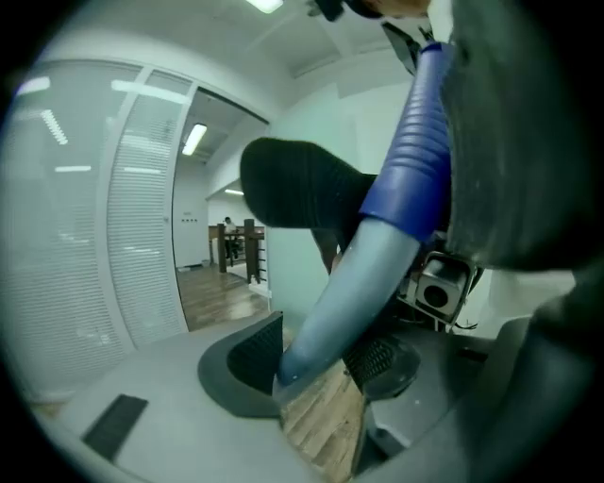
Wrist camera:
camera to pixel <312, 300> distance pls
Tell me briefly. Roughly 1.26 metres from the viewpoint.
How far is pixel <242, 308> from me, looking through this camera? Tell me briefly. 1.83 metres.
What's the depth of pixel <273, 288> in this frame? Tell me briefly. 1.57 metres or so.
For pixel <214, 271> and pixel <287, 297>, whose distance to the camera is larger? Answer in a sentence. Pixel <214, 271> is the more distant one.
What's the 3D distance pixel <200, 173> to pixel <214, 271>? Tell me briefly. Around 3.20 metres.
From where the camera sits, does pixel <200, 173> lie nearer than pixel <184, 297>? True or false? False.
